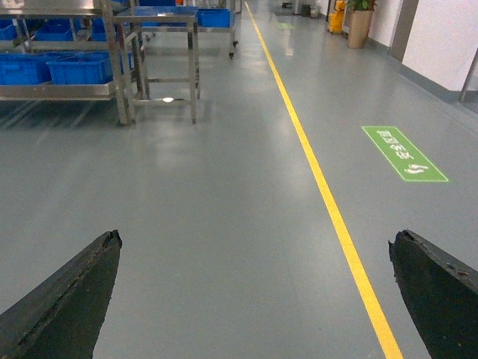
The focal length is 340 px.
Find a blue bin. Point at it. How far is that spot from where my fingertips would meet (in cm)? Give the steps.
Where the fingertips would meet: pixel (253, 241), depth ≈ 10.1 cm
Blue bin: pixel (89, 68), depth ≈ 225.2 cm
Ahead = object depth - fingertip depth = 225.2 - 10.1 = 215.1 cm
Right of the fingertips ≈ -90.7 cm
Down from the fingertips ≈ -67.0 cm
Straight-line distance = sqrt(ahead^2 + right^2 + down^2) = sqrt(215.1^2 + (-90.7)^2 + (-67.0)^2) = 242.9 cm
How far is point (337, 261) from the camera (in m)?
1.411
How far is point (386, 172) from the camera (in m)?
2.013
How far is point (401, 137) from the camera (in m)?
2.434
